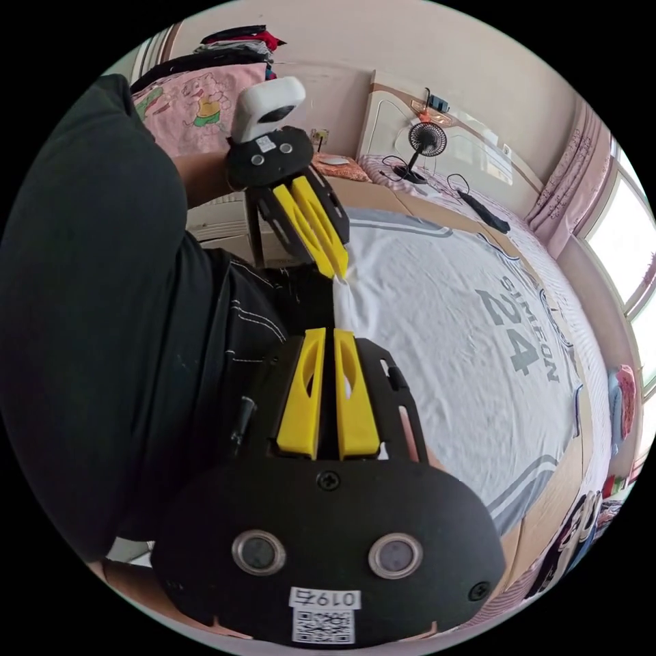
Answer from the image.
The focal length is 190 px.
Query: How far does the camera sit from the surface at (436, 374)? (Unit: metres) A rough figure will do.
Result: ~0.23 metres
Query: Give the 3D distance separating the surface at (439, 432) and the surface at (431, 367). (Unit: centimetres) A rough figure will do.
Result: ~8 centimetres
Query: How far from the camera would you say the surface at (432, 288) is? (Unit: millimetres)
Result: ~311 millimetres
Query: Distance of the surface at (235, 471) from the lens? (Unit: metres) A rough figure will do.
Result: ~0.04 metres
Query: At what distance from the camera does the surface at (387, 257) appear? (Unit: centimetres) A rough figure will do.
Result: ~33 centimetres
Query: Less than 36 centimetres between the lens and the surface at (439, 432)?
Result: yes
